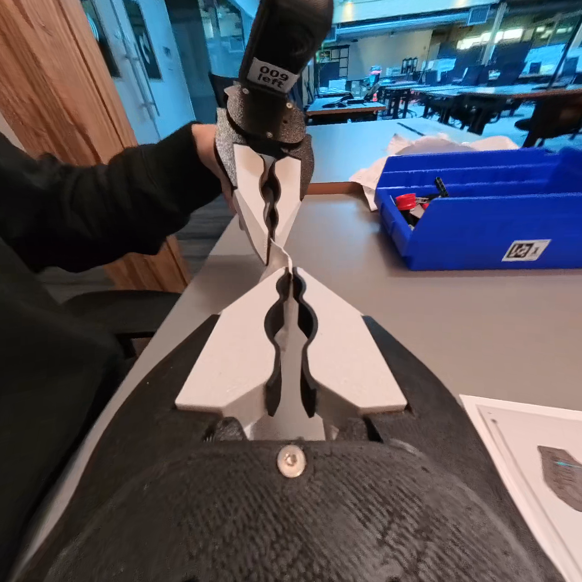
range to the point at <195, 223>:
2.367 m
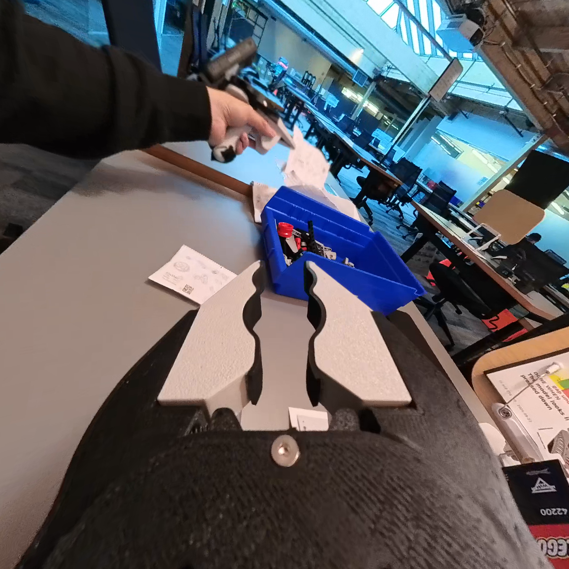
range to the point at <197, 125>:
0.354 m
